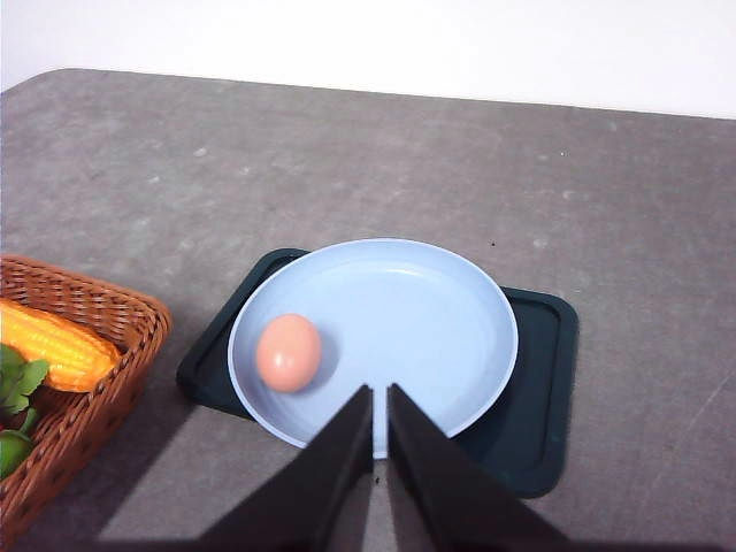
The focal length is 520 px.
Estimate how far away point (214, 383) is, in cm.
36.8
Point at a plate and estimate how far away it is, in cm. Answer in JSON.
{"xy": [405, 313], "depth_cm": 39.8}
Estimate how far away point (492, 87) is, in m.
0.668
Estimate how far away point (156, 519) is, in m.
0.305
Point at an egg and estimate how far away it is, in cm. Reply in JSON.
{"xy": [290, 345], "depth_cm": 33.6}
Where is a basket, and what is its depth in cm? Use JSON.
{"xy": [77, 422], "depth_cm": 28.8}
